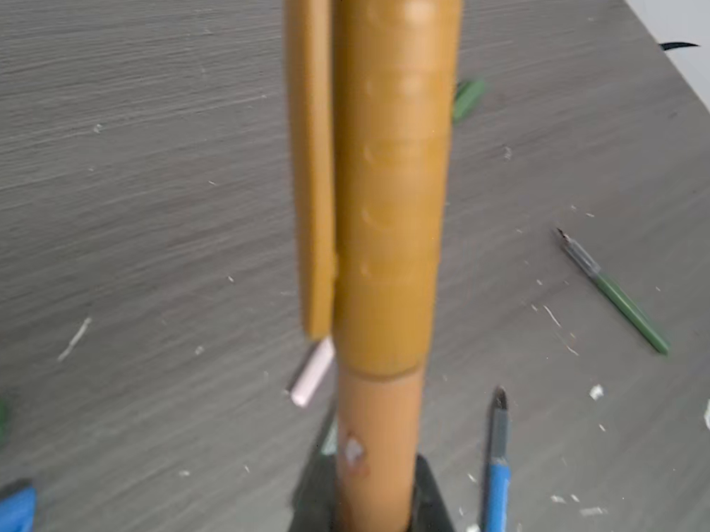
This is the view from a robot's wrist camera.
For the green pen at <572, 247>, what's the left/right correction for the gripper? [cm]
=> Close to 17.5 centimeters to the right.
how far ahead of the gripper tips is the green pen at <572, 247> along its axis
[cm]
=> About 27.6 centimeters.
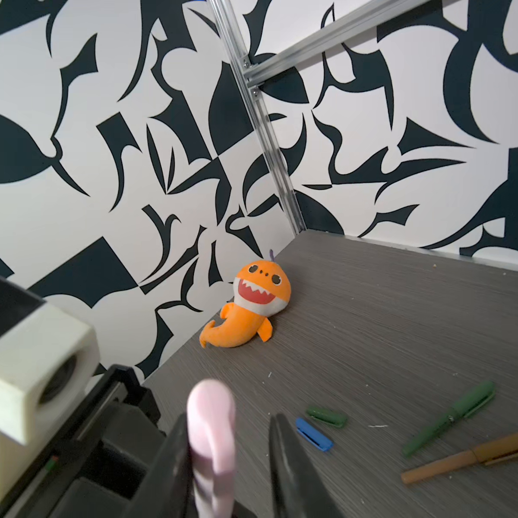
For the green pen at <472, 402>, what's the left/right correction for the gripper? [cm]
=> Close to 29.3 centimeters to the right.
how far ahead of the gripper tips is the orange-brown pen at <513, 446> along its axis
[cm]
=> About 12.7 centimeters.
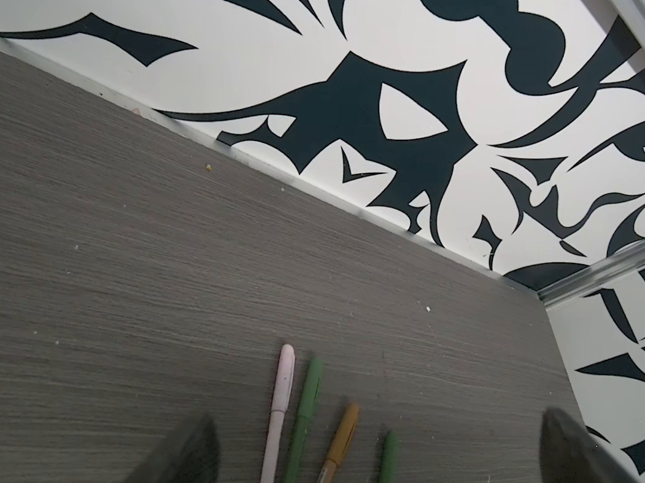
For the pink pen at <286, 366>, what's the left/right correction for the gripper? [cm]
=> Close to 8.0 centimeters to the left.
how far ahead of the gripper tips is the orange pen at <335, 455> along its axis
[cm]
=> About 18.4 centimeters.
